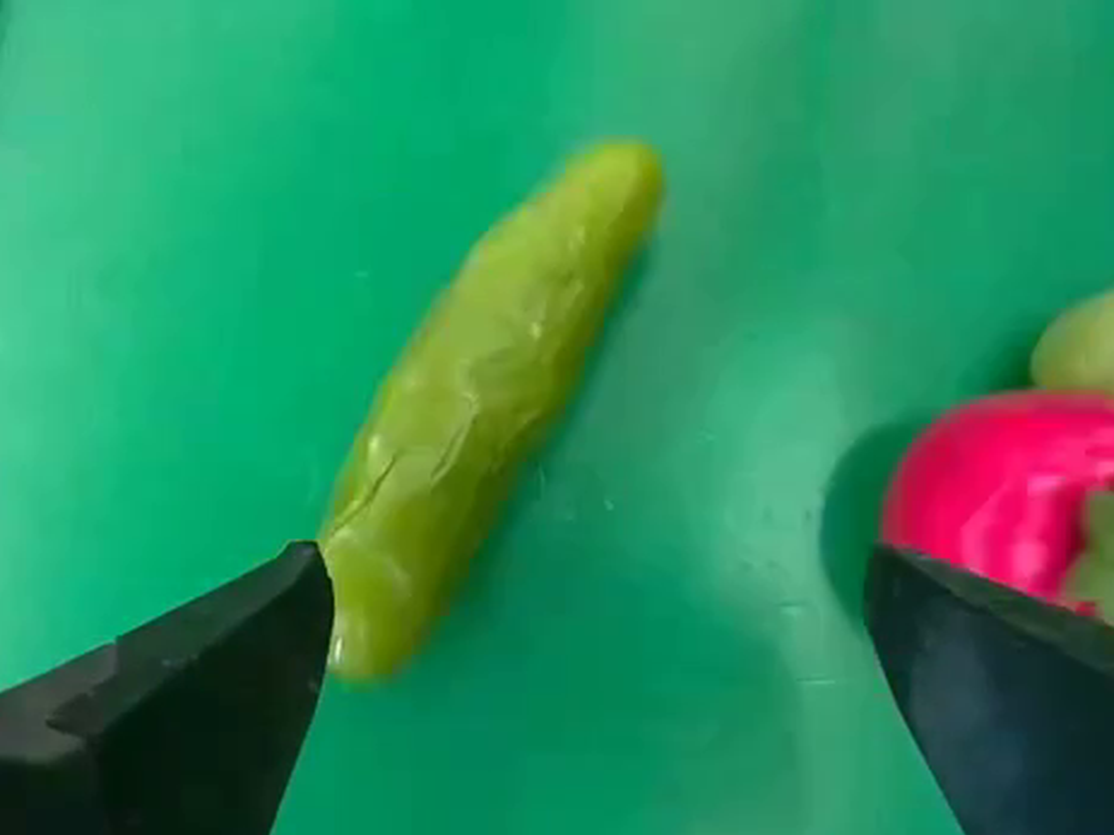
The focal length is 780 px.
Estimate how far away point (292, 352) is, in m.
0.247
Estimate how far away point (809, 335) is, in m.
0.235
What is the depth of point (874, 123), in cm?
24.2
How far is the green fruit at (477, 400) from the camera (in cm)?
19.6
